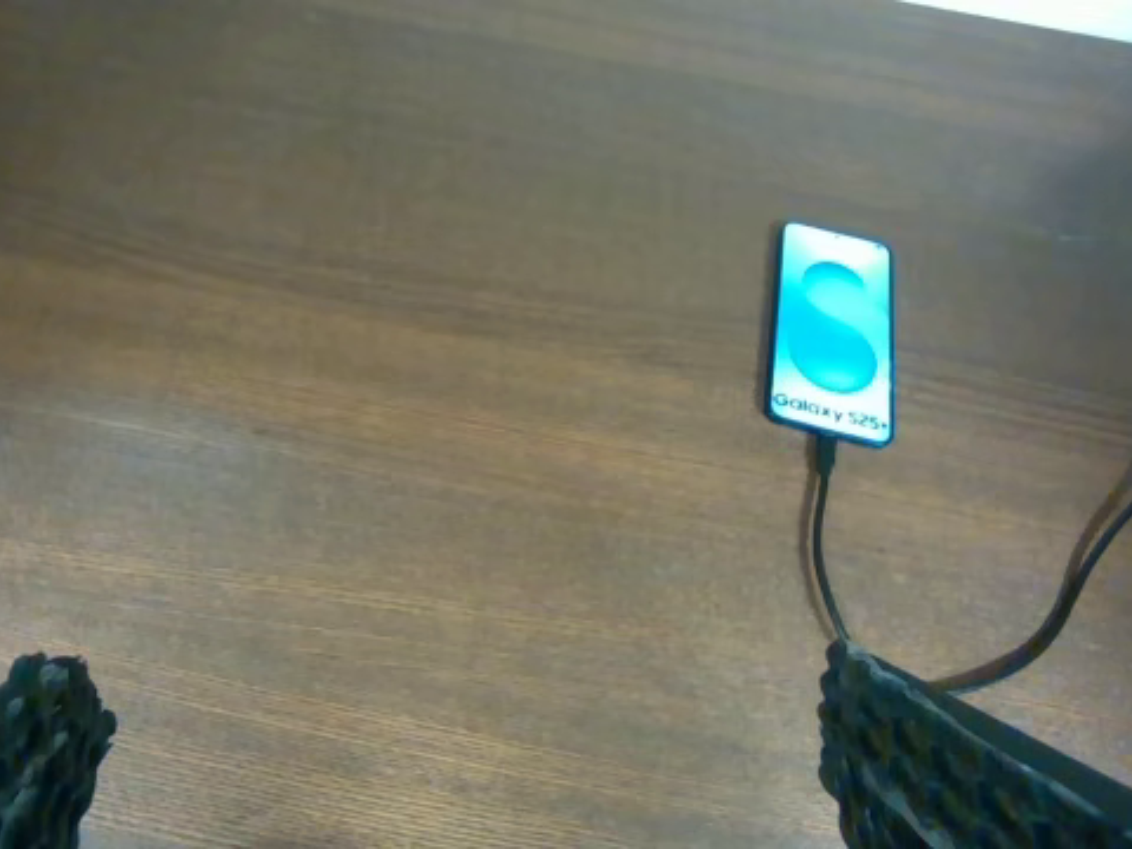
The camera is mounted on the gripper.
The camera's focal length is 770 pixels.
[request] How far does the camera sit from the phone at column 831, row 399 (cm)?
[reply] Looks like 45.7cm.
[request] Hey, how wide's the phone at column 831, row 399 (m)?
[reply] 0.077m or so.
